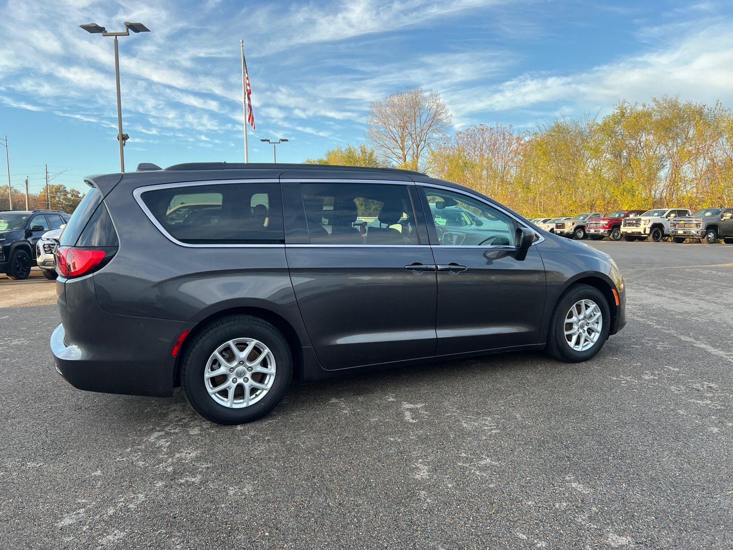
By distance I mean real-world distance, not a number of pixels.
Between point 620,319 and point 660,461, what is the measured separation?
2.23 m

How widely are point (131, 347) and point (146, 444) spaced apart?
24.3 inches

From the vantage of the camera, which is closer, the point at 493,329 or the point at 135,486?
the point at 135,486

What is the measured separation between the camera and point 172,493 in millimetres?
2592

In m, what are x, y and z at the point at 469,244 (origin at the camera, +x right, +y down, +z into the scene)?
(0.86, -0.25, 4.17)

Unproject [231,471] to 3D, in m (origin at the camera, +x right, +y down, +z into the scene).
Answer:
(-0.75, 1.10, 2.81)

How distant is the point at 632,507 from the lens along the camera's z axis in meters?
2.44

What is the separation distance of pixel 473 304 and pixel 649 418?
4.77 feet

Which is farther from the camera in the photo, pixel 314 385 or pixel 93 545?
pixel 314 385

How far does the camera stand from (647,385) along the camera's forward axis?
13.6 feet

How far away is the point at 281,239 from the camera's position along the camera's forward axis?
3.51 m

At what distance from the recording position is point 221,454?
3014 mm

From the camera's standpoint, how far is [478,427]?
132 inches

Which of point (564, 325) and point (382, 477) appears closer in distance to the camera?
point (382, 477)

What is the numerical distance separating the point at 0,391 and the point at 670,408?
17.0 ft

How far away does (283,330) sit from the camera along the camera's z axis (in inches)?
140

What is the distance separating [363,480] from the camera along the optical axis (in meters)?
2.70

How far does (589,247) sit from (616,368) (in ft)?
3.84

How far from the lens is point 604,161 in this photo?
4197 centimetres

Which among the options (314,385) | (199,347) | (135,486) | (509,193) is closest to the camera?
(135,486)

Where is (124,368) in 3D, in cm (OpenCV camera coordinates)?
(-153, 59, 318)

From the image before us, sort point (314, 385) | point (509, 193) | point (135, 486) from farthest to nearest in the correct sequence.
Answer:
point (509, 193) → point (314, 385) → point (135, 486)

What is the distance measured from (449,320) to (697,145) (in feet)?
132
